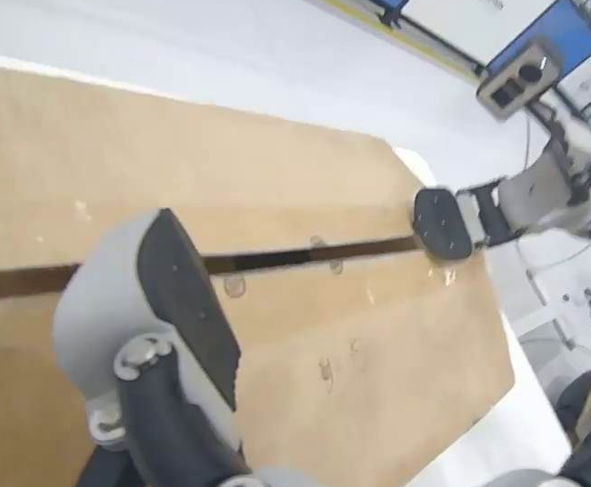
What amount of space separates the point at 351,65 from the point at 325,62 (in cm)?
23.3

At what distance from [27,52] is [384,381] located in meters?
1.40

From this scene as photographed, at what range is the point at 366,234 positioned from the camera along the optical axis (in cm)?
29.2

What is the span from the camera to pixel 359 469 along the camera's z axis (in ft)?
0.72

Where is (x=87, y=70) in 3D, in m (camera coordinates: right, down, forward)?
(-0.590, -0.498, 1.363)

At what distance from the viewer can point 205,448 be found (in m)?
0.07

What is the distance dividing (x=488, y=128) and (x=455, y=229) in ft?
11.65

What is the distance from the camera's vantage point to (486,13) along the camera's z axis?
3277 mm

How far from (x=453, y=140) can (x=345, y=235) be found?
279.5cm

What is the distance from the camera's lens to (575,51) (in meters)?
4.09

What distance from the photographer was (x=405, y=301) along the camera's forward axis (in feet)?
0.92

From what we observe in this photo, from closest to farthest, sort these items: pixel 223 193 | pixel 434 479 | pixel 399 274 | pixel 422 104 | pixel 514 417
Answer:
pixel 223 193, pixel 399 274, pixel 434 479, pixel 514 417, pixel 422 104

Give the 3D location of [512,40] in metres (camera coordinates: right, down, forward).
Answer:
(2.005, -1.932, 3.671)

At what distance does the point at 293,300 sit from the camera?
231 mm

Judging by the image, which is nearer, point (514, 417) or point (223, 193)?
point (223, 193)

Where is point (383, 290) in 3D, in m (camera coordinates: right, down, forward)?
(0.055, 0.030, 0.272)

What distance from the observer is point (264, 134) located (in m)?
0.29

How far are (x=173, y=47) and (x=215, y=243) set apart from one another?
161.4 centimetres

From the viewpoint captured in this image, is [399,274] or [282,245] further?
[399,274]

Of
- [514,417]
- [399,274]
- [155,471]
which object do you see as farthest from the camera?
[514,417]

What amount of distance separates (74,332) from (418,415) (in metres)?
0.22

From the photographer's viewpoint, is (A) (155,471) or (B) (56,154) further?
(B) (56,154)

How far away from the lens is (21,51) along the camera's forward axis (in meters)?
1.27
